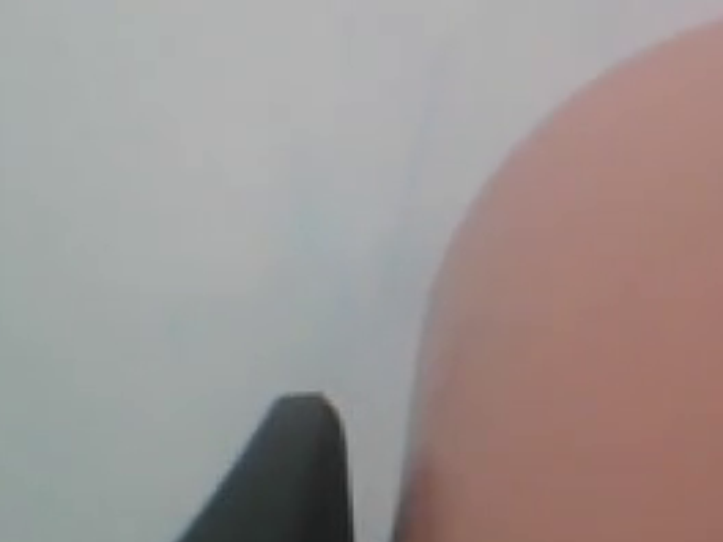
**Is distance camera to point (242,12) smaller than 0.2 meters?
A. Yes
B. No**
A

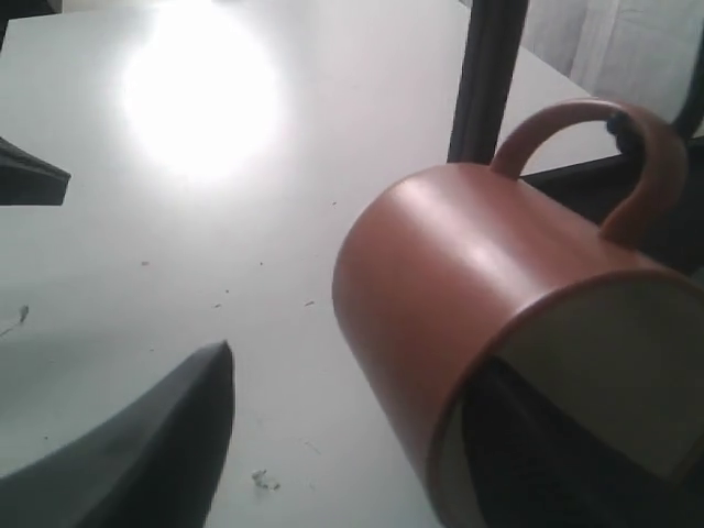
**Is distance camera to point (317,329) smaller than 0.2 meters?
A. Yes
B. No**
B

